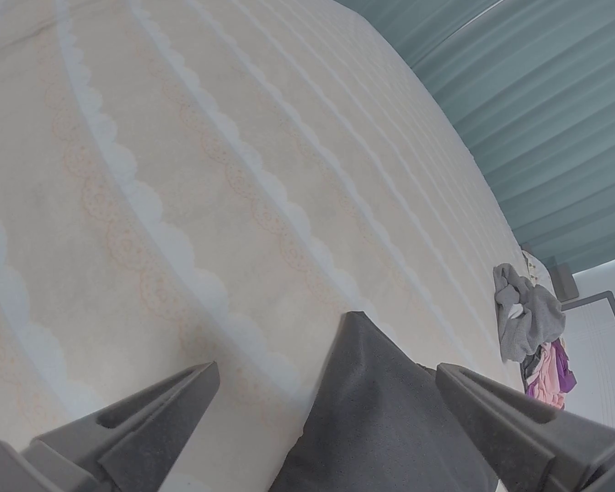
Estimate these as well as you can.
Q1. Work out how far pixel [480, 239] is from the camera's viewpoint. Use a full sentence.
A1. Pixel [480, 239] appears at a camera distance of 439 mm.

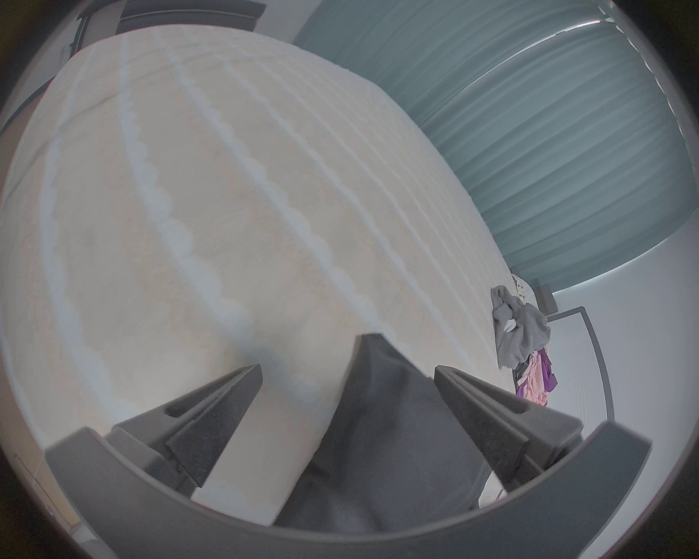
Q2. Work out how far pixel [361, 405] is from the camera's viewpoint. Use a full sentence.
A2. Pixel [361, 405] appears at a camera distance of 108 mm.

